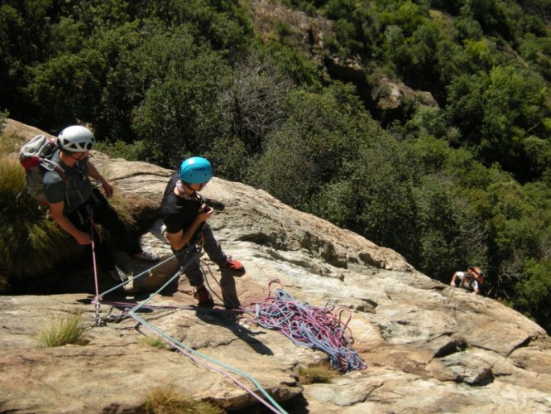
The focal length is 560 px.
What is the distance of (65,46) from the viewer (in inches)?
926

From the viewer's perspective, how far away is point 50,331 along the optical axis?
4.18 meters

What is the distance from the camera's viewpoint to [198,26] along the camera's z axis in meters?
30.3

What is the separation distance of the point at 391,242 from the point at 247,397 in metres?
16.9

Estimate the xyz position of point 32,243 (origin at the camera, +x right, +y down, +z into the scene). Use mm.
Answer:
(-2450, 363, 5641)

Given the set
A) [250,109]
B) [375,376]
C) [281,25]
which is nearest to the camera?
[375,376]

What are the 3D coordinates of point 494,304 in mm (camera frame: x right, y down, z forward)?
(3109, 1381, 7941)

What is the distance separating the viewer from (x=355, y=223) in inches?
816

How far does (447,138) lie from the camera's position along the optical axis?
4312 centimetres

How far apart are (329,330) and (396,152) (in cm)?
1903

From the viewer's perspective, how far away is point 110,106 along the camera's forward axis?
23266mm

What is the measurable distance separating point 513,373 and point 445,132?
39305 millimetres

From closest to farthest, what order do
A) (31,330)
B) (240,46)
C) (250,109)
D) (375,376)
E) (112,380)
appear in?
(112,380), (31,330), (375,376), (250,109), (240,46)

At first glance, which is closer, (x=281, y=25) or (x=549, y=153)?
(x=281, y=25)

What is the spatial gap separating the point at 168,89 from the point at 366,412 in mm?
17401

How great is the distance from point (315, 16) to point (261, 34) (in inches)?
329

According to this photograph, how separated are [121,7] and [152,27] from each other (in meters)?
2.35

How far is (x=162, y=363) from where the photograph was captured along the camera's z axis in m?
4.25

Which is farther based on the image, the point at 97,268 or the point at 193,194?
the point at 97,268

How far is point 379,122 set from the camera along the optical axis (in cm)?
3950

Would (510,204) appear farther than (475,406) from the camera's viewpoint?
Yes

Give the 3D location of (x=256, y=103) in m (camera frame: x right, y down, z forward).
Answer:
(-0.78, -4.34, 23.38)

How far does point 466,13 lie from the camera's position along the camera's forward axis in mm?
60250
